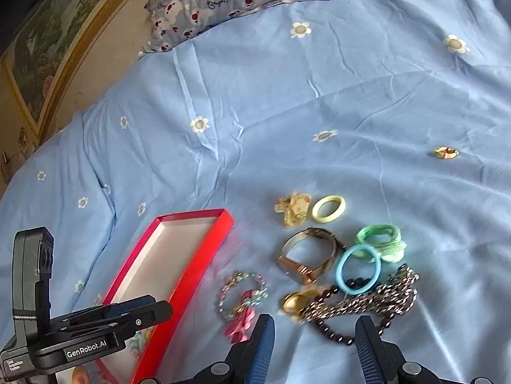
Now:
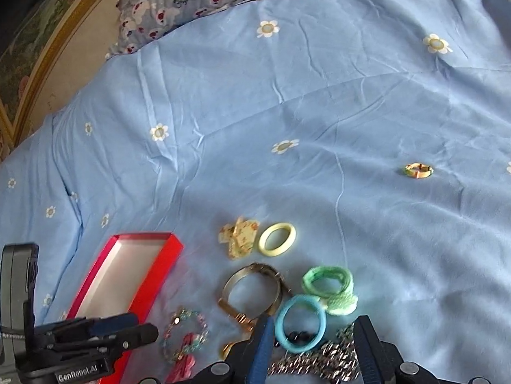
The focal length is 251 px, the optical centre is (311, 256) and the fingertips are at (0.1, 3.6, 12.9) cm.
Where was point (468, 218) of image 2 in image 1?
[489, 188]
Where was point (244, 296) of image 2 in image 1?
[301, 255]
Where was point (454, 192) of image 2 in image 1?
[476, 169]
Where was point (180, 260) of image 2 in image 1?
[232, 233]
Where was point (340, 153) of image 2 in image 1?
[377, 140]
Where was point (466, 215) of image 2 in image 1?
[487, 186]
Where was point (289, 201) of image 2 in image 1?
[337, 178]
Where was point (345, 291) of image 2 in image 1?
[395, 240]
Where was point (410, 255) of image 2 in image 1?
[444, 215]
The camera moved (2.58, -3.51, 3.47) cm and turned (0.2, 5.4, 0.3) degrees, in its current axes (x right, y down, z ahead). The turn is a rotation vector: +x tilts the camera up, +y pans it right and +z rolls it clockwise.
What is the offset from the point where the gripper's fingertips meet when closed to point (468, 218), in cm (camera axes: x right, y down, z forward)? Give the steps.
In image 1: (489, 188)
Lens distortion: too large to triangulate
Depth by eye ≈ 17.1 cm
Right of the camera ≈ 12.5 cm
Down from the camera ≈ -3.0 cm
From the fingertips = (right, down, depth) - fingertips = (12.5, -3.0, 17.1) - (0.1, 3.6, 12.9) = (12.4, -6.6, 4.2) cm
Is that point where the fingertips would close? no
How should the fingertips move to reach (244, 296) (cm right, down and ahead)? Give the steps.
In image 1: (301, 255)
Lens distortion: small
Without the rotation = (301, 255) rotated by (-0.2, -5.4, -0.3) degrees = (277, 256)
Disparity in y = 256 - 296 = -40 px
Pixels from centre = 256 - 256 = 0 px
Depth = (focal length × move down - pixels from centre × move ahead) / disparity = (251 × (-3.51) - 0 × 3.47) / (-40) = (-881.01 - 0) / (-40) = -881.01 / (-40) = 22.0 cm
Right of the camera ≈ -6.2 cm
Down from the camera ≈ 3.6 cm
From the fingertips = (right, down, depth) - fingertips = (-6.2, 3.6, 22.0) - (0.1, 3.6, 12.9) = (-6.3, 0.0, 9.1) cm
Is that point where the fingertips would close? no
